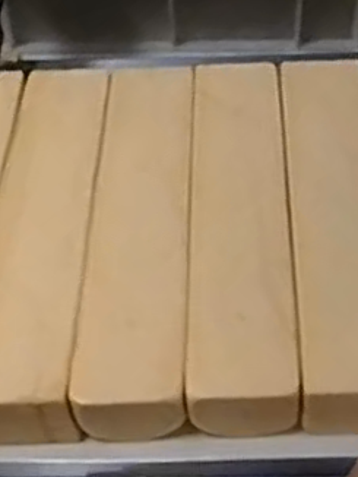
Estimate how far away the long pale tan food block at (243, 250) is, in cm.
66.1
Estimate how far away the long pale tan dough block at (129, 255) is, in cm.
66.4
